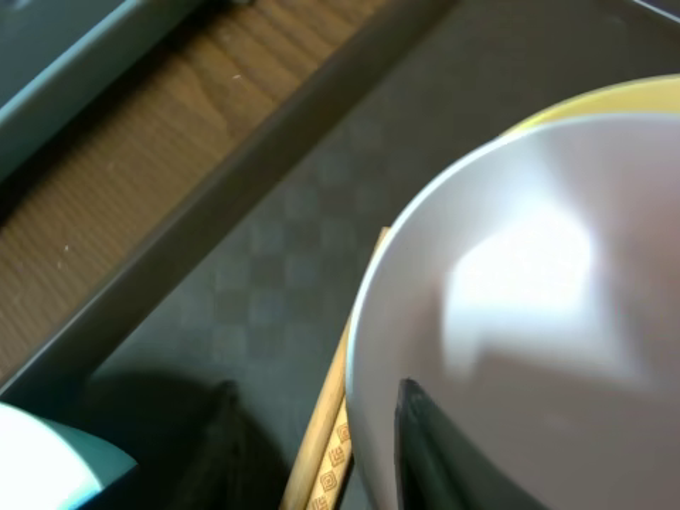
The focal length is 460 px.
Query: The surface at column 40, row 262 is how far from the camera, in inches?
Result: 6.7 in.
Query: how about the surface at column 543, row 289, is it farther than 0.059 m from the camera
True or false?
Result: True.
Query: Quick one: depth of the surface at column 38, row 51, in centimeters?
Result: 15.0 cm.
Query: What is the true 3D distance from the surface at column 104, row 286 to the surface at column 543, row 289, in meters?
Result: 0.144 m.
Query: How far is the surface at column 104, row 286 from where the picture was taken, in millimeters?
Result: 163 mm.
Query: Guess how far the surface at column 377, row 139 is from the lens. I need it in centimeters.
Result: 16.7 cm.
